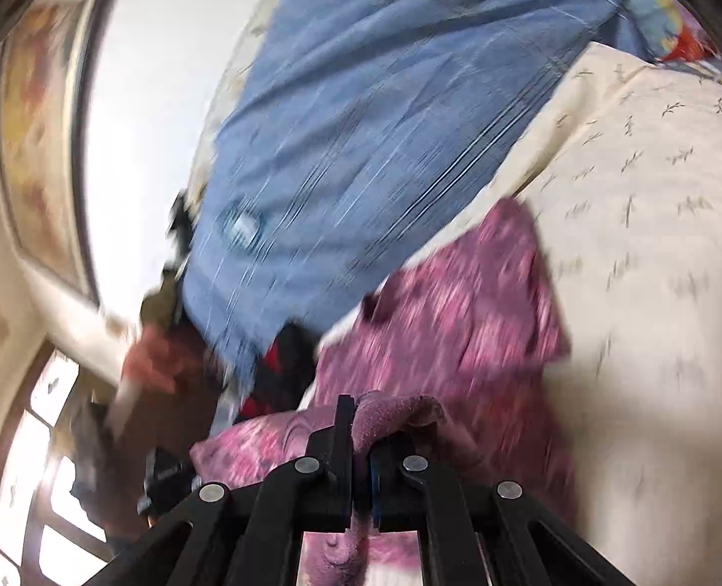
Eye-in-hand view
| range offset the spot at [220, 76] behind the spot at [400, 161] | 218 mm |
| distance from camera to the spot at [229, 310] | 729 mm |
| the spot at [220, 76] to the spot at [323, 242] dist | 586 mm |
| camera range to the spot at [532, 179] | 299 mm |
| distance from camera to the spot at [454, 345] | 250 mm |
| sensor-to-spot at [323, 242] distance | 513 mm |
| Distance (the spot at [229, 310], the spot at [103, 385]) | 2164 mm |
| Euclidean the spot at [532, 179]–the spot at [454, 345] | 216 mm |
